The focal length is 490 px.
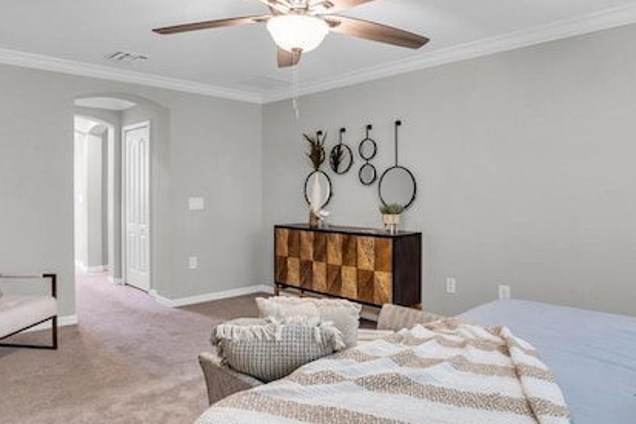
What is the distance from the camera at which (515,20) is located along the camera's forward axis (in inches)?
133

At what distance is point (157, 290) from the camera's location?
5.60 metres

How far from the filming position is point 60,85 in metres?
4.42

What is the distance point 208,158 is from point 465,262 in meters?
3.05

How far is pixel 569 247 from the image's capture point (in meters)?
3.54

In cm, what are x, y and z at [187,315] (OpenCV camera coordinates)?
(-134, 105, 499)

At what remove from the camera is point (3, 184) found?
13.6ft

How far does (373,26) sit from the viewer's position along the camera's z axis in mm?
2580

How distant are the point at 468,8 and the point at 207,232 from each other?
3.68 meters

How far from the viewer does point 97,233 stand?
297 inches

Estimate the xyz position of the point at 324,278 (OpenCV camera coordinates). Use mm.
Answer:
(53, 612, 4576)

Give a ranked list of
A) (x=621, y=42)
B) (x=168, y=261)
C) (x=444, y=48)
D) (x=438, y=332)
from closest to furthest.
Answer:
(x=438, y=332)
(x=621, y=42)
(x=444, y=48)
(x=168, y=261)

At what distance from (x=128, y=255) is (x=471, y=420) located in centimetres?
577

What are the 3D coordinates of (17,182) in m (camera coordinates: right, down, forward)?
(-2.63, -0.26, 4.23)

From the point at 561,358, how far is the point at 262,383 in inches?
46.1

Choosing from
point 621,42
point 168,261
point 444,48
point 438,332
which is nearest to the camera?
point 438,332

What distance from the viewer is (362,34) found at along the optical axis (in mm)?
2700

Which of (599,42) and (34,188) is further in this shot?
(34,188)

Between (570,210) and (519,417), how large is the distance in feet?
8.36

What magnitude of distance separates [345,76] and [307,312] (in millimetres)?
3540

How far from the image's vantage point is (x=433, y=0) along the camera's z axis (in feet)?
9.82

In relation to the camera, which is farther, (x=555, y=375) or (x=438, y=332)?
(x=438, y=332)

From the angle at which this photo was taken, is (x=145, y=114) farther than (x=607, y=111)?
Yes
